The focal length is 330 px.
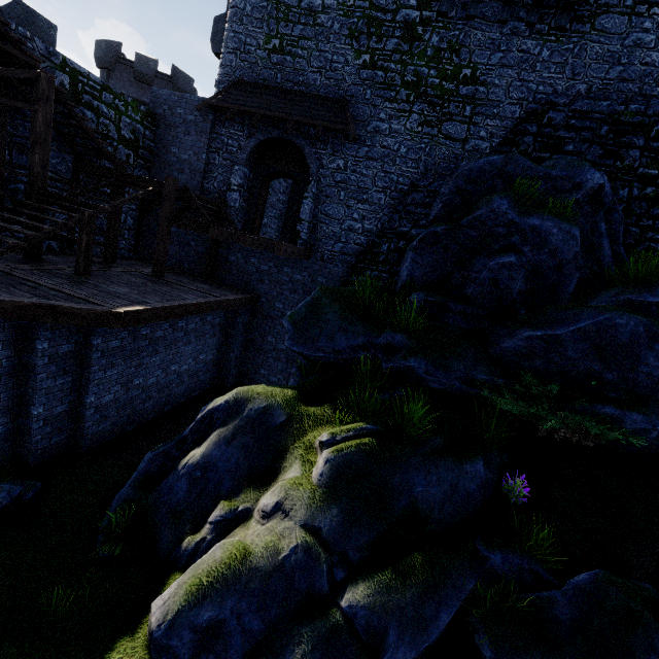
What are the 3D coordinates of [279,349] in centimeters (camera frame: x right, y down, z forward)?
(-212, 85, 1398)

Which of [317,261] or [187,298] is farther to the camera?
[317,261]

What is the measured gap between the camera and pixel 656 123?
9.73m

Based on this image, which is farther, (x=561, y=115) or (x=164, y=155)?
(x=164, y=155)

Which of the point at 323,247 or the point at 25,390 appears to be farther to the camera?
the point at 323,247

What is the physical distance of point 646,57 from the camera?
9.86 m

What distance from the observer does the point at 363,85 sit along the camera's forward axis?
11789mm

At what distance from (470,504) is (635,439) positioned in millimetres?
3459

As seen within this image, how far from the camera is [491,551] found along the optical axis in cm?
522

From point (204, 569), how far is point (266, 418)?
8.35 ft

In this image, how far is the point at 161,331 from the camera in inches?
380

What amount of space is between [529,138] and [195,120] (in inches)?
489

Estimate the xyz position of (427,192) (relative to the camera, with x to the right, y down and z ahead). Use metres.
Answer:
(3.40, -4.75, 11.39)

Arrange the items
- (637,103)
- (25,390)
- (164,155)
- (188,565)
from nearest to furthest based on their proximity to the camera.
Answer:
(188,565), (25,390), (637,103), (164,155)

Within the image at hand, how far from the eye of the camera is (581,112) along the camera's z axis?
33.6 feet

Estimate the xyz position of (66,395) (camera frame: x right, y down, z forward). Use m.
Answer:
(-6.10, 1.54, 7.64)

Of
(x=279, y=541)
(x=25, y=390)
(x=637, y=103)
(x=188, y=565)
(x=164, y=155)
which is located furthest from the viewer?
(x=164, y=155)

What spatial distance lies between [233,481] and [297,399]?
1947 millimetres

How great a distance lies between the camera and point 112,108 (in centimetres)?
1184

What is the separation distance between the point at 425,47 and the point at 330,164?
480 cm

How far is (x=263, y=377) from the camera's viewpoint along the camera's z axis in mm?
14367

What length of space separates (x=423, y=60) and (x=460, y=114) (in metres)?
2.25

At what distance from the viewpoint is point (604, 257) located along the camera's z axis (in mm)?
9078
